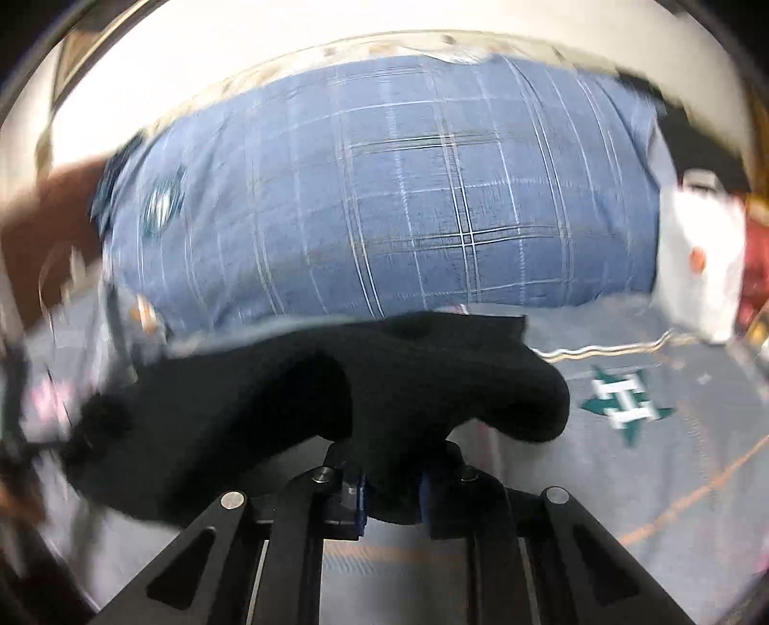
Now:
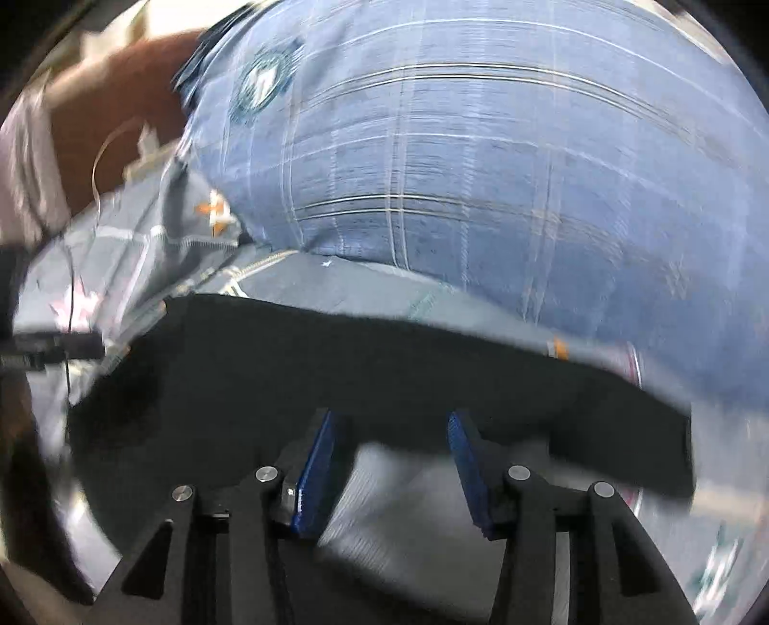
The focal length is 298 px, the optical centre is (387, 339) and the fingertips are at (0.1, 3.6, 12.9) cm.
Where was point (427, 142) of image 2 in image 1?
[276, 226]
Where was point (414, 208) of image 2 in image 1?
[278, 274]
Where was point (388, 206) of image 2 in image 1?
[262, 278]
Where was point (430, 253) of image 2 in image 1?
[297, 301]
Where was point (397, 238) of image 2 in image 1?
[274, 298]
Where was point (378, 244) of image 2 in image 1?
[263, 306]
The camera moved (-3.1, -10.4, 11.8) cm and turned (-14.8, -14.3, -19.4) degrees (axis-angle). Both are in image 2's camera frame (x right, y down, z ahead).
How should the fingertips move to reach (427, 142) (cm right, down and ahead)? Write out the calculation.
Same point in image 1: (276, 226)
Lens distortion: too large to triangulate
Depth ~ 25.0 cm
Right of the camera ~ 4.1 cm
Down from the camera ~ -19.8 cm
Offset = (right, down, depth) - fingertips = (4.1, -19.8, 25.0) - (0.1, 3.6, 12.9) = (4.0, -23.4, 12.1) cm
Would the fingertips close on that exact spot? no
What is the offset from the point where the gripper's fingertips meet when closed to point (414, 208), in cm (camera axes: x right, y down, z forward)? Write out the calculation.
Same point in image 1: (278, 274)
Lens distortion: small
Without the rotation = (278, 274) rotated by (14.8, 14.3, 19.4) degrees = (391, 170)
Shift in y = 170 - 208 = -38 px
Pixels from centre = 170 - 339 = -169 px
Depth = (focal length * move down - pixels from centre * move ahead) / shift = (298 * (-10.4) - (-169) * 11.8) / (-38) = (-3099.2 - (-1994.2)) / (-38) = -1105 / (-38) = 29.1 cm
Right of the camera ~ 2.9 cm
Down from the camera ~ -13.8 cm
Offset = (right, down, depth) - fingertips = (2.9, -13.8, 29.1) - (0.1, 3.6, 12.9) = (2.8, -17.4, 16.2) cm
Would the fingertips close on that exact spot? no
